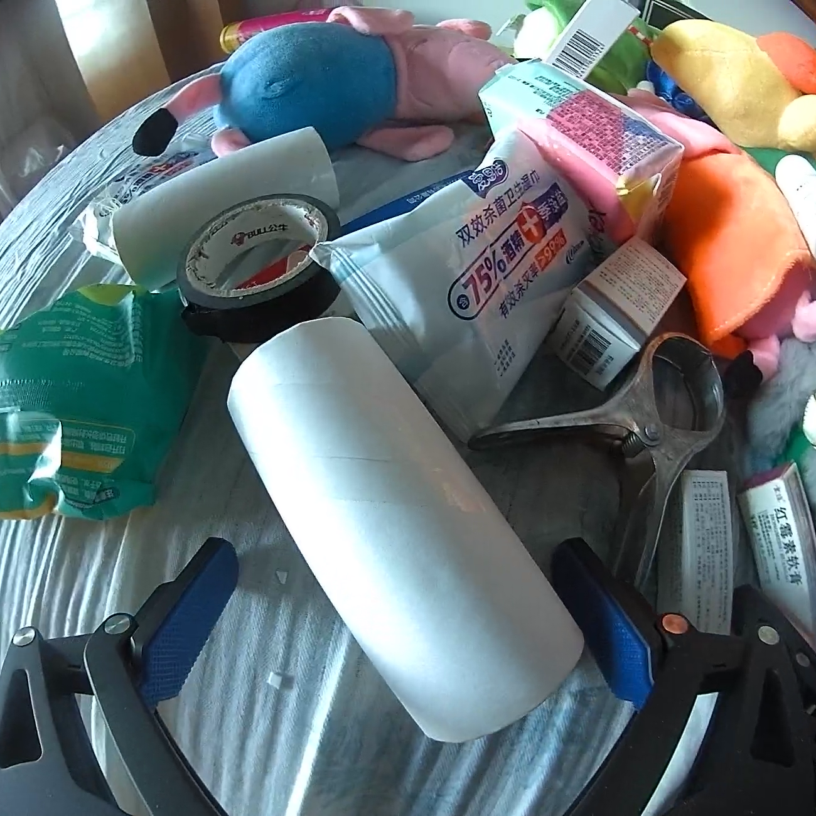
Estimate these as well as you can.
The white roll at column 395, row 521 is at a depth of 72 millimeters.
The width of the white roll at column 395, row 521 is 41 millimeters.
